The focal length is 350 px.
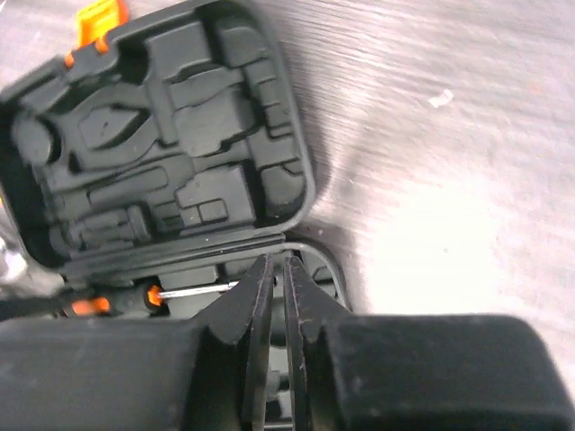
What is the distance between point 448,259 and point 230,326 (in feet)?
0.64

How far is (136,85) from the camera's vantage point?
0.818ft

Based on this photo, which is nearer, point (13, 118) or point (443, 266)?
point (443, 266)

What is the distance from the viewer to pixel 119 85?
25.2cm

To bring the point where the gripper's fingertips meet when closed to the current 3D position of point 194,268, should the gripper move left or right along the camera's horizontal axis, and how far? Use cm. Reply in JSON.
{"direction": "left", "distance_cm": 6.1}

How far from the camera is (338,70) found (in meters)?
0.22

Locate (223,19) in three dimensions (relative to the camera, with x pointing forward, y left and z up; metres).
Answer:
(0.215, 0.036, 0.123)

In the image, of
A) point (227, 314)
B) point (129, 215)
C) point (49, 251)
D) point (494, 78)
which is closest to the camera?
point (227, 314)

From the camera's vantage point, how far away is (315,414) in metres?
0.06

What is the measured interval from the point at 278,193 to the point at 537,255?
16.5cm

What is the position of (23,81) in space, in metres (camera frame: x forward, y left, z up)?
(0.249, 0.185, 0.099)

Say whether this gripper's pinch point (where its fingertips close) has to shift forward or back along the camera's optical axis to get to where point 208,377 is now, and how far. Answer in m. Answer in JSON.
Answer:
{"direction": "back", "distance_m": 0.100}

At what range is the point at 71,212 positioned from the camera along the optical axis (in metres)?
0.30

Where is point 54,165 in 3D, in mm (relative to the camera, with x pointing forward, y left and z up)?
(282, 184, 44)

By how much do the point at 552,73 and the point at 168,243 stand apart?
25.2cm

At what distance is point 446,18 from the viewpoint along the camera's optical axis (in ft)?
0.64

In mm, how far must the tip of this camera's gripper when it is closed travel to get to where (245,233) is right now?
81

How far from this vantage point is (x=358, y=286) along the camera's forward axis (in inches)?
9.83

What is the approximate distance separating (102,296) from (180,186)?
0.359 feet

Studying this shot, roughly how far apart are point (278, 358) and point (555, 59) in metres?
0.25

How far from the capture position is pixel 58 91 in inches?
9.78

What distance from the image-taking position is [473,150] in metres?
0.21

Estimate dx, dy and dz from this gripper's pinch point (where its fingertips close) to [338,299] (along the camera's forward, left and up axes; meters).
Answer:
(0.082, -0.039, -0.035)

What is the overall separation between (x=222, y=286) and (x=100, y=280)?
0.10m

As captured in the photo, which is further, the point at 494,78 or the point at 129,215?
the point at 129,215

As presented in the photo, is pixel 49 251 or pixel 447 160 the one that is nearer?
pixel 447 160

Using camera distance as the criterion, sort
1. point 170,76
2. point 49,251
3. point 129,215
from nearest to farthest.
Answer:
point 170,76
point 129,215
point 49,251
